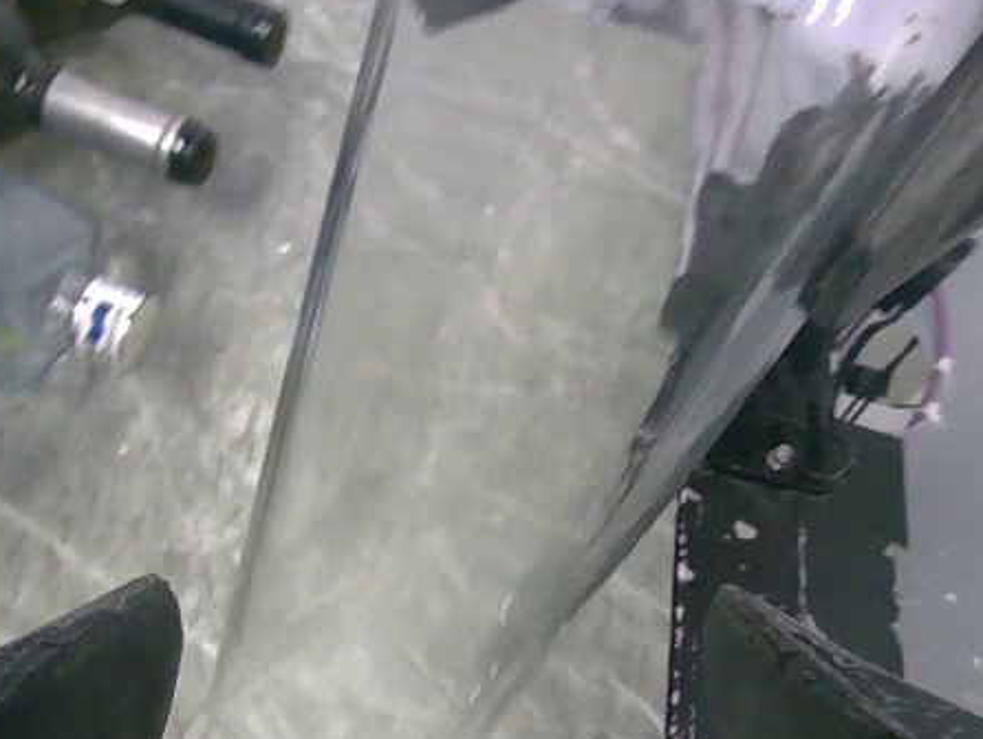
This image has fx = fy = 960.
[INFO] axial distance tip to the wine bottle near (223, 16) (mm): 382
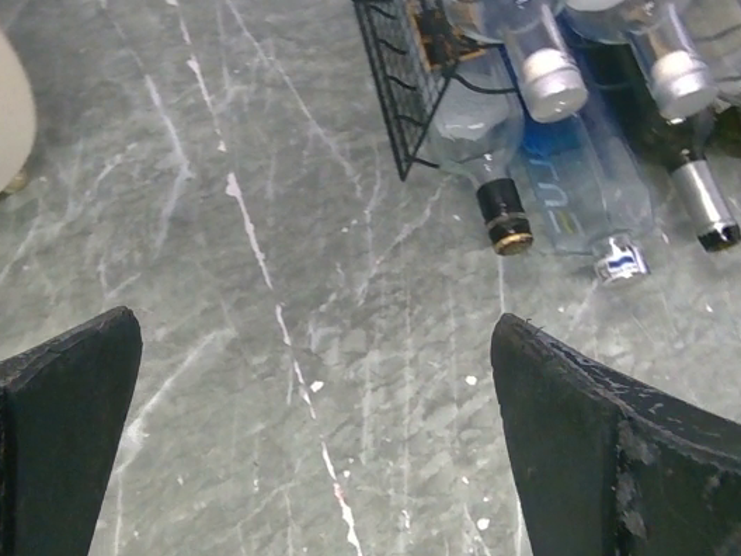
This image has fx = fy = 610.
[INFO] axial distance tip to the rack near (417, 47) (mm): 290
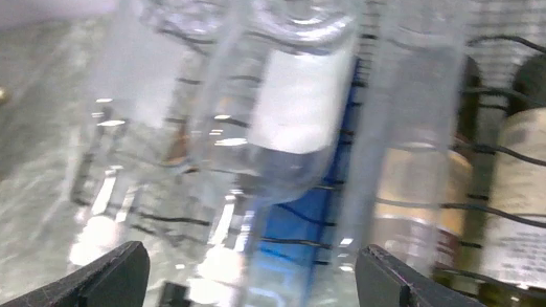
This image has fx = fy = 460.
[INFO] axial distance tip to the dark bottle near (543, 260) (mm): 69
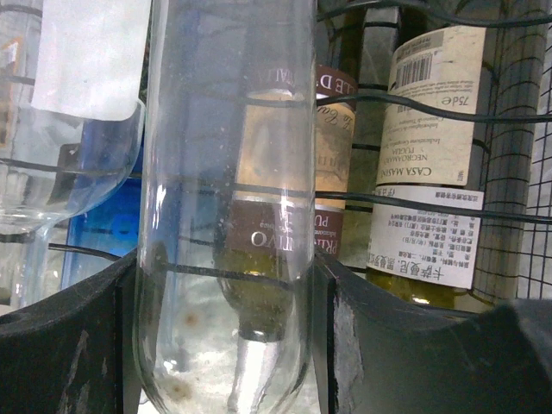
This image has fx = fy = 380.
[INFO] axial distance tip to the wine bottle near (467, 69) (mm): 81
